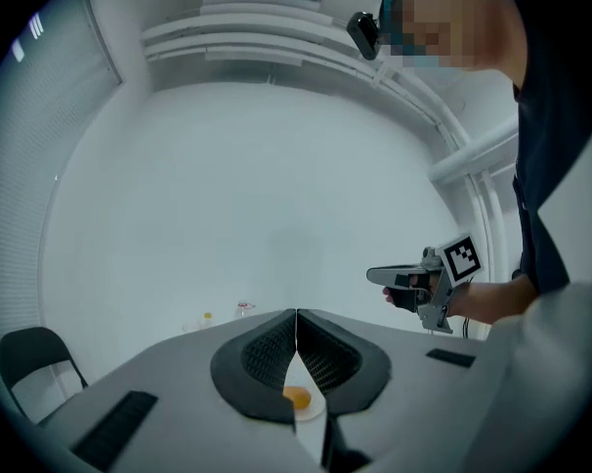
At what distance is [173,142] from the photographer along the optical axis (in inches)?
26.54

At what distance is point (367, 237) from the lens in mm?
826

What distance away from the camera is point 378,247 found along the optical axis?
32.71 inches

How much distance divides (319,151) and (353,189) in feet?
1.102

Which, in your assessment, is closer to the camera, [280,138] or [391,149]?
[280,138]

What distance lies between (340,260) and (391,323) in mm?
532

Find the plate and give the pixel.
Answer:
(314, 411)

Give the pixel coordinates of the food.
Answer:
[296,397]

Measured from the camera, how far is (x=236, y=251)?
64.0cm

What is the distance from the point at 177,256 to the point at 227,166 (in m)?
0.534

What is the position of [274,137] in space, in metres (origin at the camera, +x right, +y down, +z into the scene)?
(-0.140, -0.634, 0.837)

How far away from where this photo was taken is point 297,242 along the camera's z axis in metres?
0.715

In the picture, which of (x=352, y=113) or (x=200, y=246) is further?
(x=352, y=113)

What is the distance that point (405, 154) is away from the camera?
120.2cm

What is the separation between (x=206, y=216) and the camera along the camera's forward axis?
2.101 feet

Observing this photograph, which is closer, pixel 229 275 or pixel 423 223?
pixel 229 275

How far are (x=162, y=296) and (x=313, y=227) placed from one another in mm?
805

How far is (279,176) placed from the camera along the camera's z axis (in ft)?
2.558

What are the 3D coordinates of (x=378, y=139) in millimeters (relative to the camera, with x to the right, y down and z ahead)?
(765, -899, 1121)
